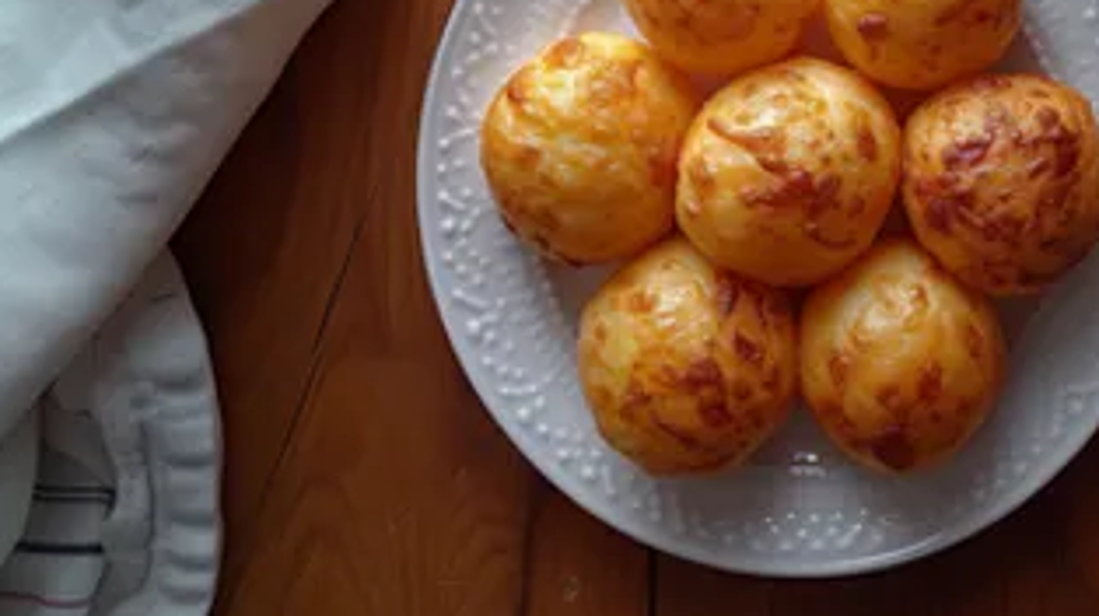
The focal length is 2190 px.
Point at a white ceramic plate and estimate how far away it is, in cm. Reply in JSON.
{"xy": [547, 299], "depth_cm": 69.4}
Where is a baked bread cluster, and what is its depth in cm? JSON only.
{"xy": [803, 176], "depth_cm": 63.0}
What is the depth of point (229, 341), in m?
0.717
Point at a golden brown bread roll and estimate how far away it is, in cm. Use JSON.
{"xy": [687, 362], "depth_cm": 63.6}
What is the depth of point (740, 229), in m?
0.633
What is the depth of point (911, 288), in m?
0.648
